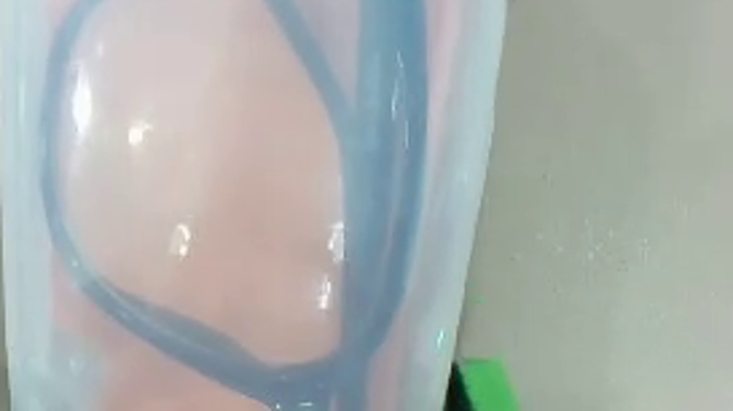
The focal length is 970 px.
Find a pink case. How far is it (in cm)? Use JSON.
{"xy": [232, 159], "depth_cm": 12.0}
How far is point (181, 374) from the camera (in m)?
0.13
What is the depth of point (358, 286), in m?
0.13
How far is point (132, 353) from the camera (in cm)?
12.7
